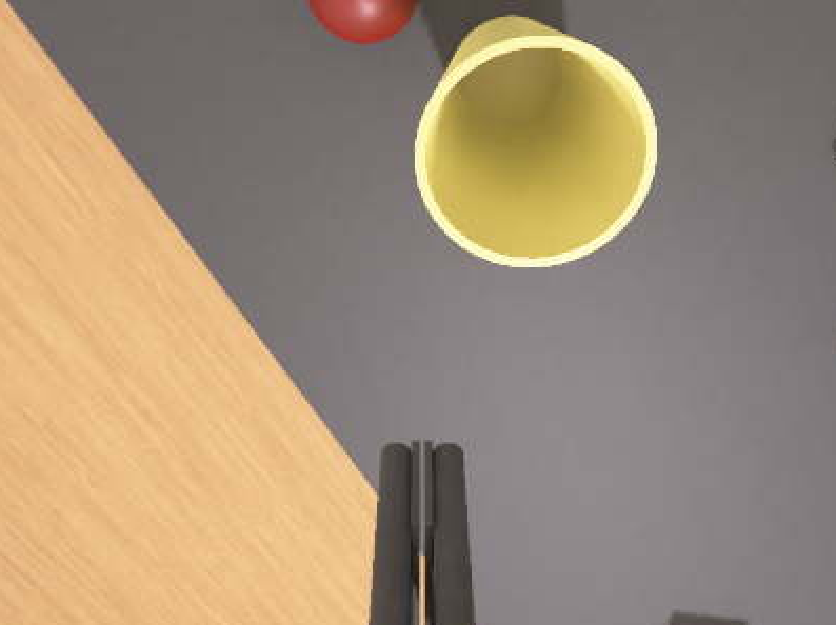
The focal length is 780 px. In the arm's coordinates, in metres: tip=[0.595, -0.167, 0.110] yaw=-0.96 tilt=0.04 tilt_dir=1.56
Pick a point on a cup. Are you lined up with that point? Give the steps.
Cup: pixel (533, 146)
Going straight down, the gripper lands at: (436, 217)
Error right in the picture ~ 0.037 m
Error up in the picture ~ -0.003 m
Picture right, in the arm's axes = (cos(yaw), sin(yaw)) = (cos(-0.96), sin(-0.96)) = (0.574, -0.819)
Picture up, in the arm's axes = (-sin(yaw), cos(yaw)) = (0.819, 0.574)
Move = error right * picture right + error up * picture up = 0.037 * (0.574, -0.819) + (-0.003) * (0.819, 0.574) = (0.019, -0.032) m
New position = tip + move = (0.595, -0.167) + (0.019, -0.032) = (0.614, -0.199) m
Distance to move = sqrt(0.019**2 + (-0.032)**2) = 0.037 m
Lined up (within 0.02 m)? 0.037 >= 0.02, so no
